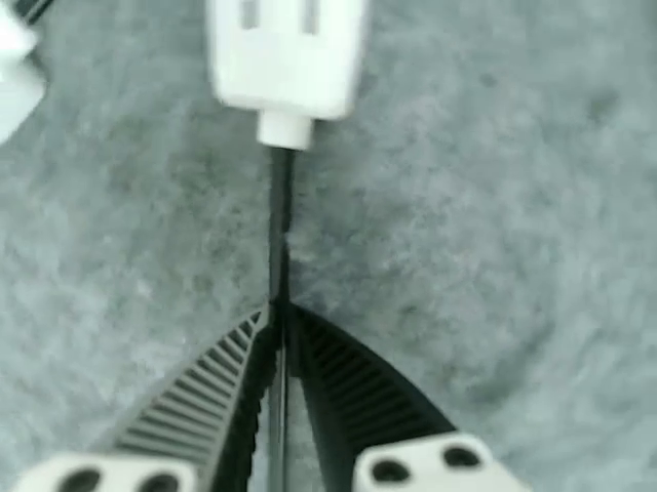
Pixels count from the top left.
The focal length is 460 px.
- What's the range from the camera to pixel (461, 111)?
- Pixel (461, 111) sits about 0.107 m away.
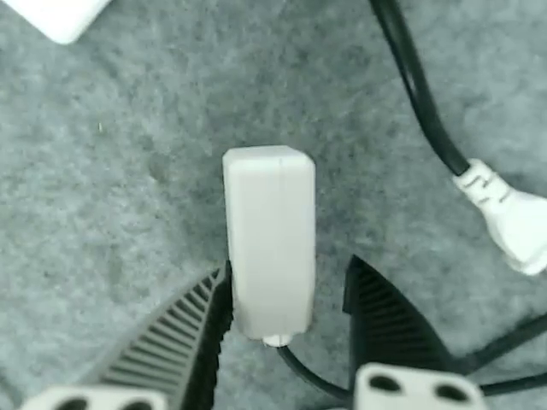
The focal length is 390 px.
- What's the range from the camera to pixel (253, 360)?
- Pixel (253, 360) sits about 0.137 m away.
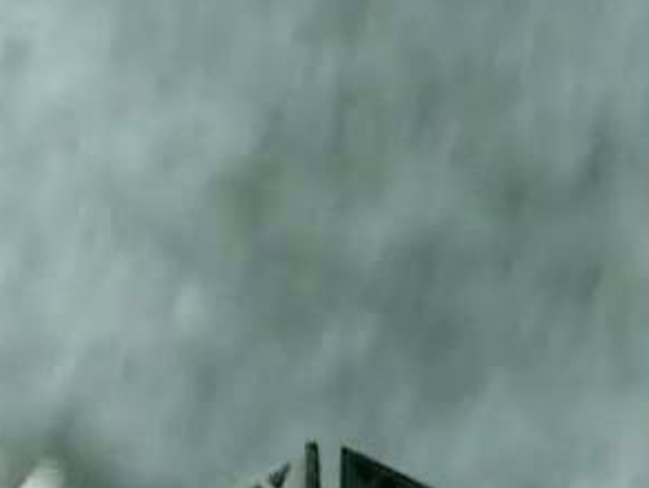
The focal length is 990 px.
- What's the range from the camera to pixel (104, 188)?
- Pixel (104, 188) sits about 0.141 m away.
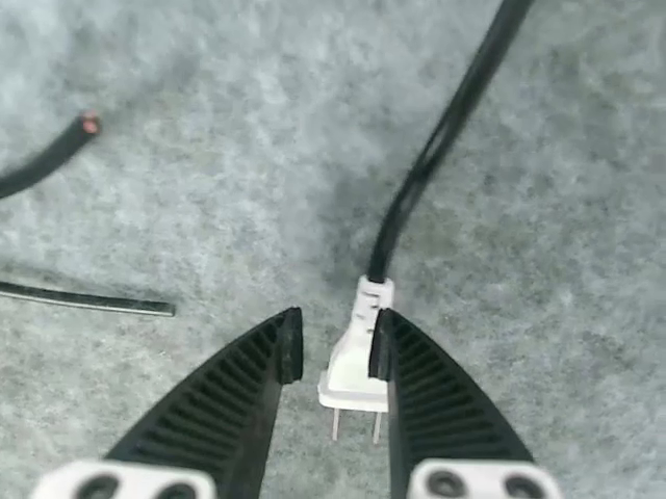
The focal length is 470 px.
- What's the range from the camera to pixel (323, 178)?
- Pixel (323, 178) sits about 0.124 m away.
